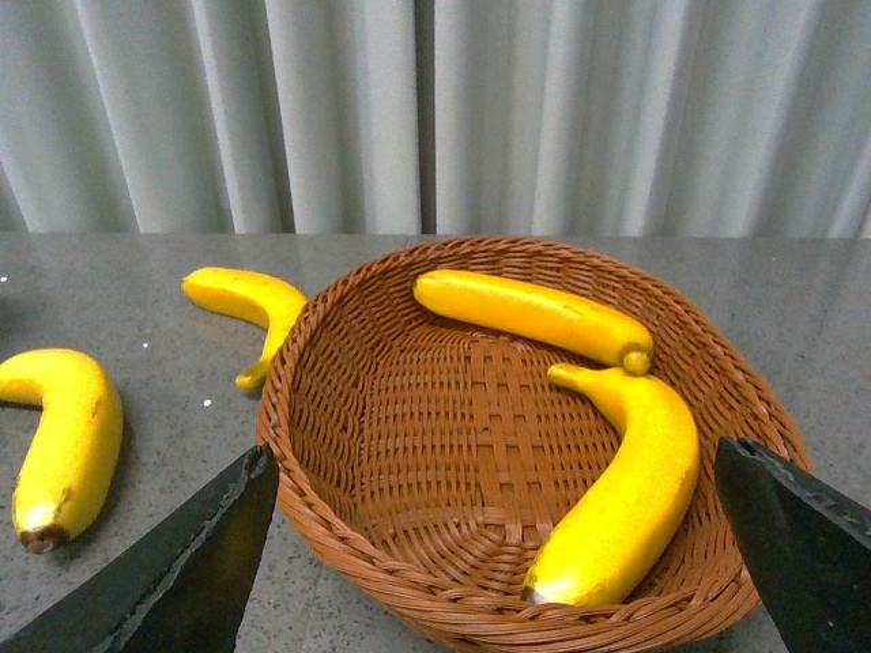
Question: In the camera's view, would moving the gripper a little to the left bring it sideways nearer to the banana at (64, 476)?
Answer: Yes.

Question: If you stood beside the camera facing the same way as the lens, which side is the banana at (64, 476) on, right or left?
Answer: Left.

